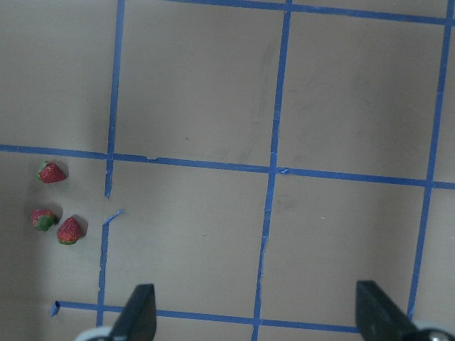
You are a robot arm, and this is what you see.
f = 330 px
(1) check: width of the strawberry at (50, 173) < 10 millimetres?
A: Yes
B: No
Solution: B: No
